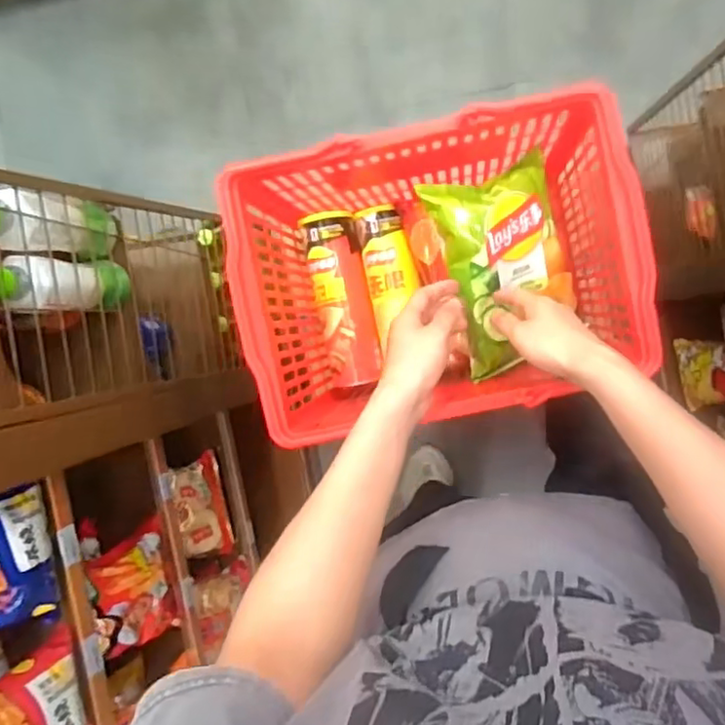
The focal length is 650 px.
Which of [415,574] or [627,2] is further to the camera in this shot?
[627,2]

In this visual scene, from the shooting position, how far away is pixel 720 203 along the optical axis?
905 mm

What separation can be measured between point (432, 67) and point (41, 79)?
0.984 m

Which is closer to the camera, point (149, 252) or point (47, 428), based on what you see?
point (47, 428)

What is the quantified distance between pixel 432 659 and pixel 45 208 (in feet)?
1.969

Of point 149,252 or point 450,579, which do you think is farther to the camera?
point 149,252

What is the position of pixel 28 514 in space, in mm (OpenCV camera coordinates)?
(-347, 160, 730)

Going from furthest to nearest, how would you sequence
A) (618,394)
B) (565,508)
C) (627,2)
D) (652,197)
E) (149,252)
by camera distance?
(627,2) → (652,197) → (149,252) → (565,508) → (618,394)

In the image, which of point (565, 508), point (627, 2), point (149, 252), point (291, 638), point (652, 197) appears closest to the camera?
point (291, 638)

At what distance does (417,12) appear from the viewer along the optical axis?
153.6 centimetres

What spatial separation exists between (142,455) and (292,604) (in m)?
0.560

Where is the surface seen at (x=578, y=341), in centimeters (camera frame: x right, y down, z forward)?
(18.6, -1.8, 54.0)

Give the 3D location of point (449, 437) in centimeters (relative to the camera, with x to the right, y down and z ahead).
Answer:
(21.6, 18.1, 156.2)

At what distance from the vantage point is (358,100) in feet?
5.234

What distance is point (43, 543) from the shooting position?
735 mm

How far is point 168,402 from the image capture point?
93.9 centimetres

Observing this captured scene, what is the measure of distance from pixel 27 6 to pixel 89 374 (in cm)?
139.8

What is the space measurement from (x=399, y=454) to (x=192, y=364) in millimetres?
585

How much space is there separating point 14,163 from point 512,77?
49.92 inches

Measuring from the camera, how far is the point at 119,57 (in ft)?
5.546

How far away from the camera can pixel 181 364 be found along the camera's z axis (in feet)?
3.424

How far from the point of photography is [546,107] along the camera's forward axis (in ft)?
2.123

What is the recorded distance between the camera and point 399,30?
1560 mm
